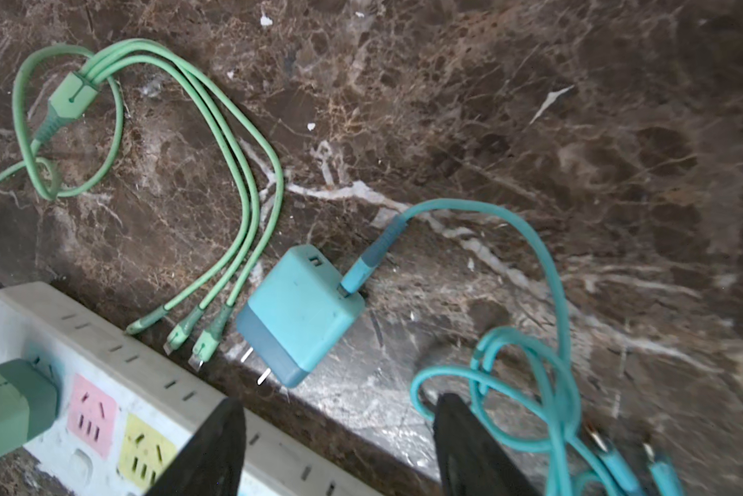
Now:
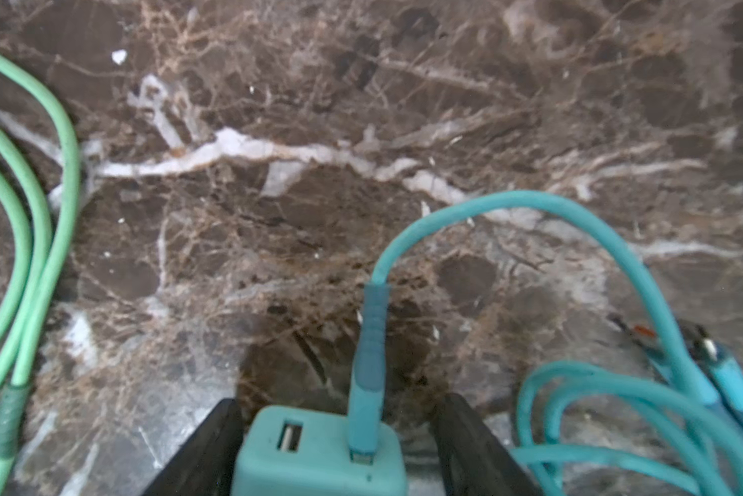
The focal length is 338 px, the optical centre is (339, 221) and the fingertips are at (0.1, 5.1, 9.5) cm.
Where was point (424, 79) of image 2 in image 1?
[490, 181]
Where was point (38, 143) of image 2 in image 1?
[260, 164]
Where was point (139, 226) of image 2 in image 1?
[299, 223]
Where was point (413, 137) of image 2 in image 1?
[473, 216]
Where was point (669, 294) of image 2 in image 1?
[642, 379]
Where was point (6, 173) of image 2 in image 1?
[242, 175]
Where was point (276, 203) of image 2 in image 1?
[378, 232]
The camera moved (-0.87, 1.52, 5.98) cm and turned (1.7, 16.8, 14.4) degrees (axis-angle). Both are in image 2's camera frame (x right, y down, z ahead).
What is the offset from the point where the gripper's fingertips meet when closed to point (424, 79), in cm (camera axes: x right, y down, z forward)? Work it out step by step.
In image 1: (490, 181)
Lens distortion: small
Without the rotation = (490, 181) rotated by (-1.7, -16.8, -14.4) degrees = (371, 172)
Shift in y = 172 − 79 = 93 px
Pixels from centre = 172 − 221 = -49 px
Depth = (focal length × move down − pixels from centre × move ahead) / shift = (338 × 1.52 − (-49) × 5.98) / 93 = (513.76 − (-293.02)) / 93 = 806.78 / 93 = 8.7 cm
Right of the camera ≈ 2.2 cm
Down from the camera ≈ -3.4 cm
Offset = (right, down, depth) − fingertips = (2.2, -3.4, 8.7) − (0.1, 5.1, 9.5) = (2.1, -8.5, -0.8) cm
Between the fingers? no
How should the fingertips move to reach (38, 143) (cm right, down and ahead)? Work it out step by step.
In image 1: (260, 164)
Lens distortion: small
Without the rotation = (260, 164) rotated by (-1.7, -16.8, -14.4) degrees = (133, 205)
Shift in x = 133 − 38 = 95 px
Pixels from centre = 133 − 339 = -206 px
Depth = (focal length × move right − pixels from centre × move ahead) / shift = (338 × (-0.87) − (-206) × 5.98) / 95 = (-294.06 − (-1231.88)) / 95 = 937.82 / 95 = 9.9 cm
Right of the camera ≈ -8.8 cm
Down from the camera ≈ -2.1 cm
Offset = (right, down, depth) − fingertips = (-8.8, -2.1, 9.9) − (0.1, 5.1, 9.5) = (-8.9, -7.2, 0.4) cm
Between the fingers? no
